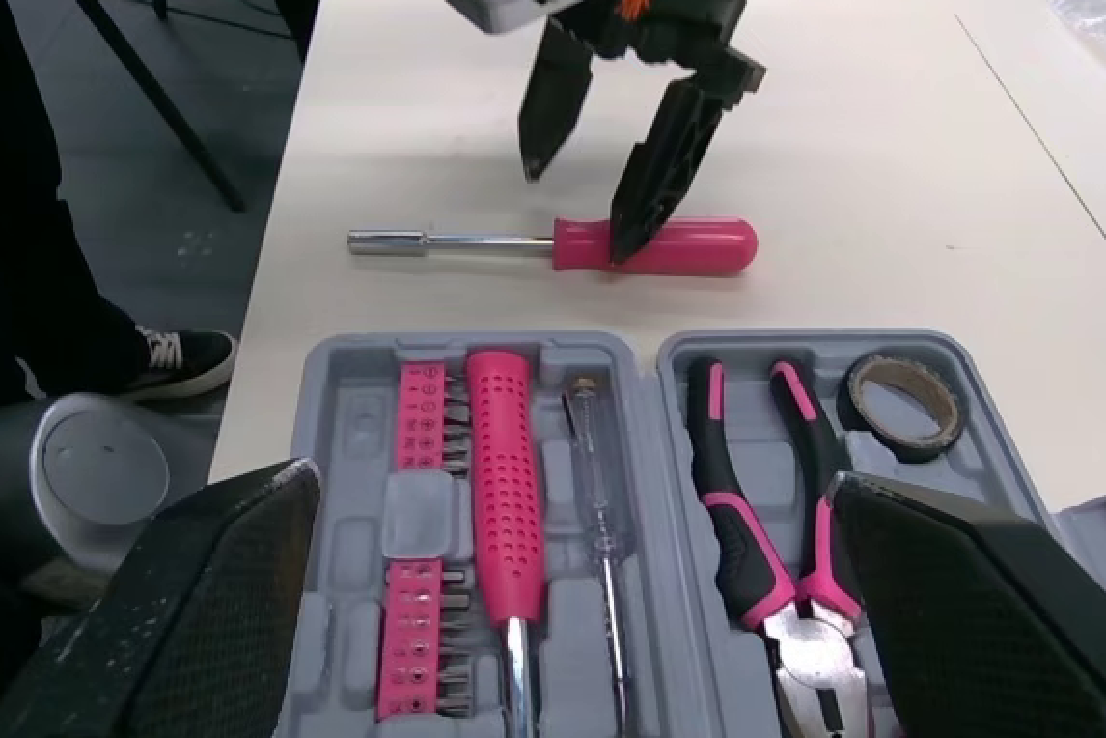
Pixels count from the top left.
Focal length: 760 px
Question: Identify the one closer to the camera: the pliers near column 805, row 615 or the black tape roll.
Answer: pliers

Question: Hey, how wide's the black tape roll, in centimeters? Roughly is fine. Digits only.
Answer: 4

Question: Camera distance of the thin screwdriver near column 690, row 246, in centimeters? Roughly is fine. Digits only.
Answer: 32

